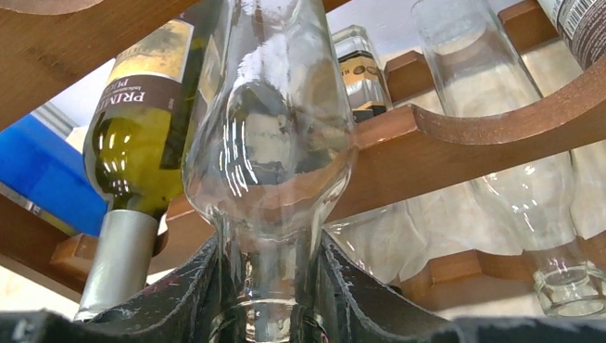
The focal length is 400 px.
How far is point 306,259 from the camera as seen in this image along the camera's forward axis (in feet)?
0.36

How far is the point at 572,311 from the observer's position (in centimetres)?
19.3

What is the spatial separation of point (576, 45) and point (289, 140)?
24.1 centimetres

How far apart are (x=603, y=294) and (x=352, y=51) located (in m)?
0.23

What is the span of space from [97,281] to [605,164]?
0.997ft

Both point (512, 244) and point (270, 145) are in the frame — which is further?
point (512, 244)

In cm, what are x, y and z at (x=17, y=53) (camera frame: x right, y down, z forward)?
(-9.1, -3.7, 12.2)

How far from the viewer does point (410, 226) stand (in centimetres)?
24.0

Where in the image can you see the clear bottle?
[279,135]

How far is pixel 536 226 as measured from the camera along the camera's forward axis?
0.21 meters

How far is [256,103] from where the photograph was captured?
11.0 centimetres

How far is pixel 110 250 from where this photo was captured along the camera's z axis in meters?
0.19

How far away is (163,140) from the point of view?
0.22 metres

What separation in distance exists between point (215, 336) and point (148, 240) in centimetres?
12.0

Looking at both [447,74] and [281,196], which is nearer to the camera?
[281,196]

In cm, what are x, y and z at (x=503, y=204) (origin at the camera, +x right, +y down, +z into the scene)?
(10.9, 1.8, 22.2)

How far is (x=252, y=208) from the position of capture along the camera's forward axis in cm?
10.7

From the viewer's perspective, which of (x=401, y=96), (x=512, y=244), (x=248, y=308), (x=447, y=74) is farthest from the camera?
(x=401, y=96)
